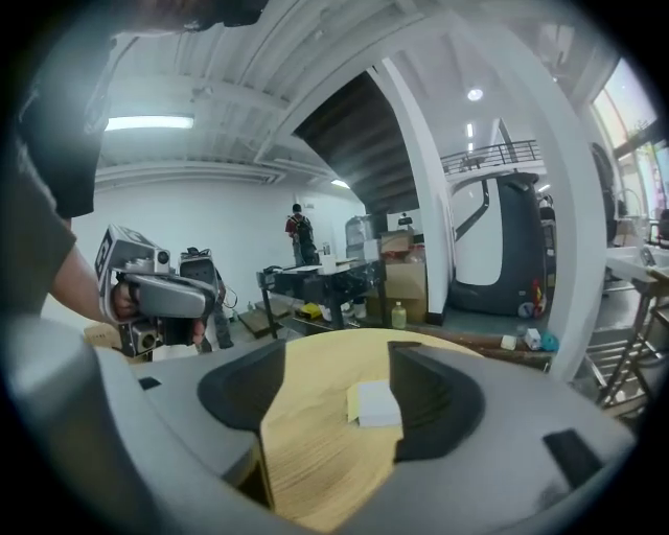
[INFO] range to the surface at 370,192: 2.93 m
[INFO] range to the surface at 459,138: 3.50 m
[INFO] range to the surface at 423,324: 1.08 m
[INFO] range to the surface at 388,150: 2.03 m
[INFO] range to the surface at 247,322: 2.22 m
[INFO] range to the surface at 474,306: 0.98 m
